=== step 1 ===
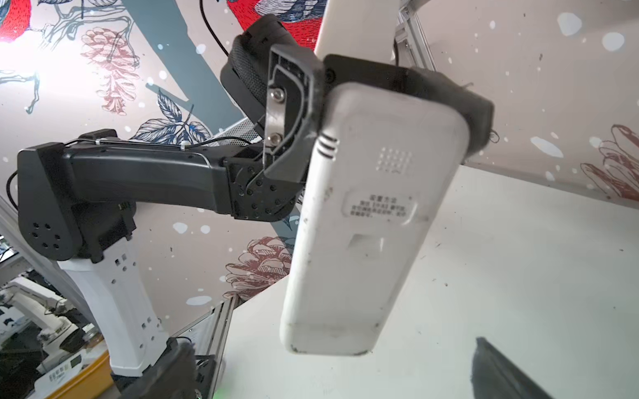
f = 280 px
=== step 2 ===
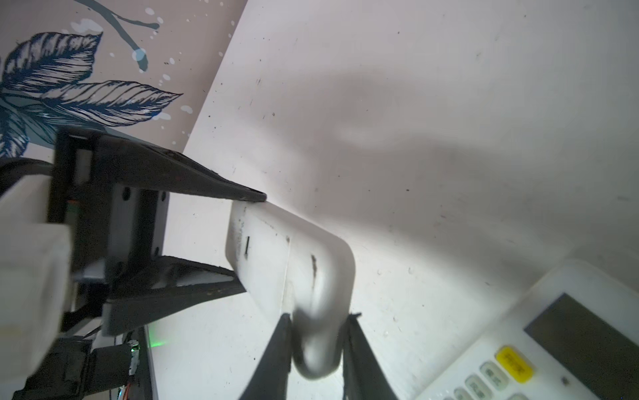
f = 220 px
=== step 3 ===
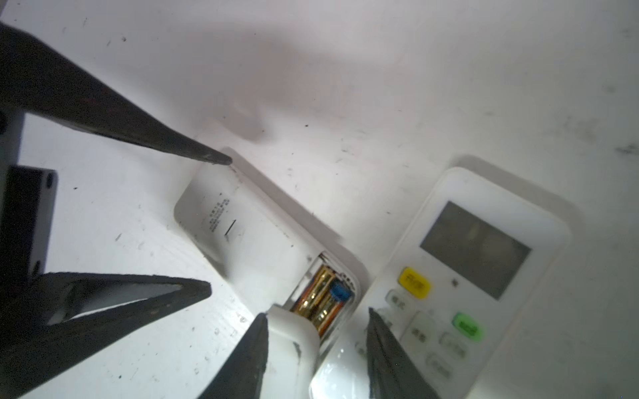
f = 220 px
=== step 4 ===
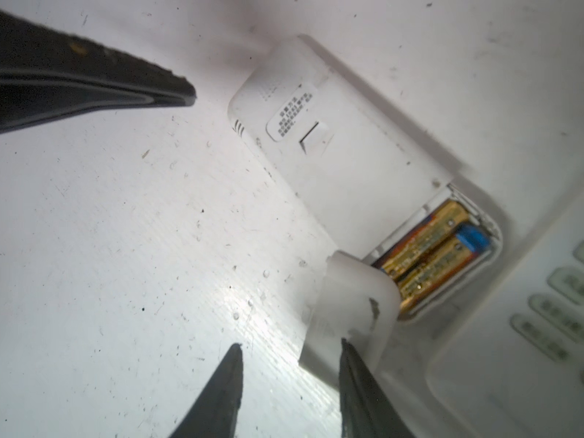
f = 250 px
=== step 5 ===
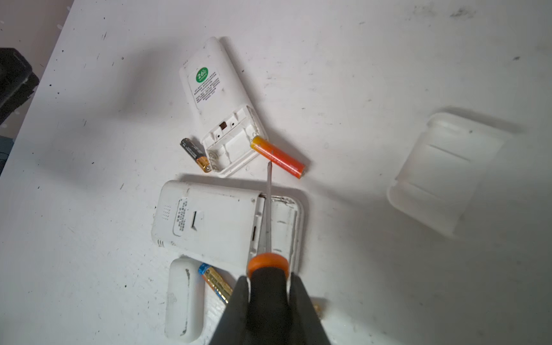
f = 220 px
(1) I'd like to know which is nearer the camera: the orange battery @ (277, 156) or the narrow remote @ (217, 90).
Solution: It looks like the orange battery is nearer.
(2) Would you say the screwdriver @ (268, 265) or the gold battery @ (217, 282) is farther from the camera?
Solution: I'd go with the gold battery.
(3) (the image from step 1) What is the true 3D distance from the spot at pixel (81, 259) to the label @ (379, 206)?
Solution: Approximately 38.2 cm.
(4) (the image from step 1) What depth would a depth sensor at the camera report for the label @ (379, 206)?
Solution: The camera is 10.4 cm from the label @ (379, 206).
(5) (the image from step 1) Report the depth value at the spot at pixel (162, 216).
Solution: That's 73.3 cm.
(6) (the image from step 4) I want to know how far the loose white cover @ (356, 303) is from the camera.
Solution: Close to 9.3 cm.
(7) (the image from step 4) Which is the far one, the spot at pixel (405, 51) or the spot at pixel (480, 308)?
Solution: The farther one is the spot at pixel (405, 51).
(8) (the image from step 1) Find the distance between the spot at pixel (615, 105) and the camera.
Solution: Approximately 36.2 cm.
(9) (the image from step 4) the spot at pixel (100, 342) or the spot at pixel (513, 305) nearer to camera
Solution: Looks like the spot at pixel (513, 305).
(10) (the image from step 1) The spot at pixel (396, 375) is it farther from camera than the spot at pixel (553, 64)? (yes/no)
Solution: No.
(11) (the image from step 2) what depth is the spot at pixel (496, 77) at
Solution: 15.9 cm or so.
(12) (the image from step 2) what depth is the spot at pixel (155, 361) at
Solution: Estimated at 38.3 cm.
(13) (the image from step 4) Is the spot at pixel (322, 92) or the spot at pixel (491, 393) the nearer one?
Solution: Pretty sure it's the spot at pixel (491, 393).
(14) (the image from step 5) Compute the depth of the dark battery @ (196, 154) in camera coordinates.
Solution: I'd say 18.9 cm.
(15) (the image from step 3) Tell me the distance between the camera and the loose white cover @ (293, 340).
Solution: About 11.5 cm from the camera.
